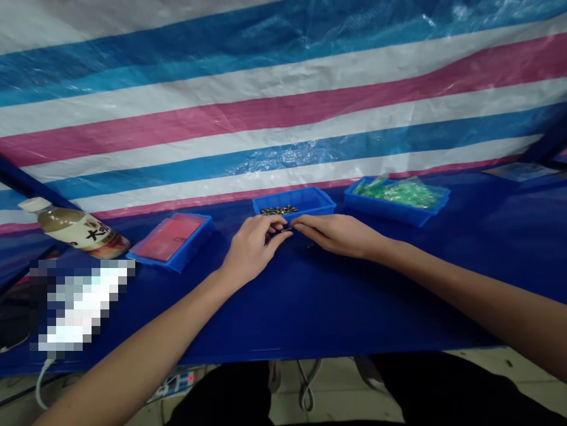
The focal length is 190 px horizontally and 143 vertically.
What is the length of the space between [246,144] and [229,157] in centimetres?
6.2

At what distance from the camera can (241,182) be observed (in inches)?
18.91

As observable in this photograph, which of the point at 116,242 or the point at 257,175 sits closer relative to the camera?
the point at 116,242

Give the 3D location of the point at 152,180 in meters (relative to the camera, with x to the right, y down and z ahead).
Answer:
(-0.346, -0.113, 0.448)

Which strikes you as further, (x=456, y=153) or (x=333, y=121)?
(x=456, y=153)

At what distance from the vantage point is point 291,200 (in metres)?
0.426

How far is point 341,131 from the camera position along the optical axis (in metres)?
0.451

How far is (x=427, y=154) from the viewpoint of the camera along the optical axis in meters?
0.482

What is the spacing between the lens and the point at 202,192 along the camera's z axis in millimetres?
493

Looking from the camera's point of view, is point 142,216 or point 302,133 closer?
point 302,133

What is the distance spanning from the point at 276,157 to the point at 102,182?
45.5 cm

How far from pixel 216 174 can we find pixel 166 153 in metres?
0.129

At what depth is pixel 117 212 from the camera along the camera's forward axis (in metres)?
0.466

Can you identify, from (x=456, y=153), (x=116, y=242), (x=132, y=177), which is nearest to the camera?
(x=116, y=242)

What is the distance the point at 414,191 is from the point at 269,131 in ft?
1.102

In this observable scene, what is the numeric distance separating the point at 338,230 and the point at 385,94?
0.371m

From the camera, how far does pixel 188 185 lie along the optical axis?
0.474 meters

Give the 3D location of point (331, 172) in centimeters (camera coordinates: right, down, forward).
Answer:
(11.7, -13.4, 49.7)

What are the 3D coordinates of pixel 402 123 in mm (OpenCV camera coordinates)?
(249, -254, 441)

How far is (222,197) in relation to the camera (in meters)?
0.494

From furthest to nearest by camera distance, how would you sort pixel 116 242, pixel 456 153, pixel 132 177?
pixel 456 153
pixel 132 177
pixel 116 242

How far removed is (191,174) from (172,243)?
26.7cm

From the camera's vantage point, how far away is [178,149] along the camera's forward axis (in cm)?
41.4
